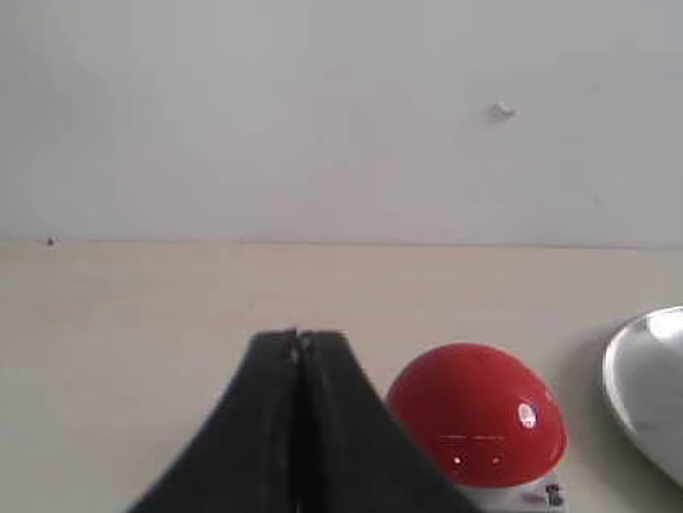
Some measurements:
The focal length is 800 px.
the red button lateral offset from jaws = 89 mm to the right
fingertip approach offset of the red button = 229 mm
